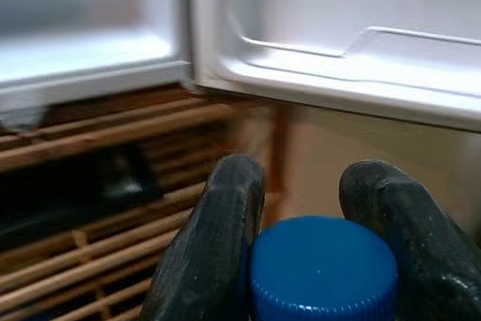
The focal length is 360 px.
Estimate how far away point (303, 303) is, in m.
0.059
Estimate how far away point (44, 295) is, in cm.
47.4
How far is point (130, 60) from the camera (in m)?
0.413
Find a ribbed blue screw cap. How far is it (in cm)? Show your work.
Position in the image: (323, 284)
Edges: (251, 289), (396, 289)
Size in the image = 396 - 251 = 145 px
Actual size ≈ 2.5 cm
Distance from the camera = focal length * actual size / size in the image = 360 * 2.5 / 145 = 6.2 cm
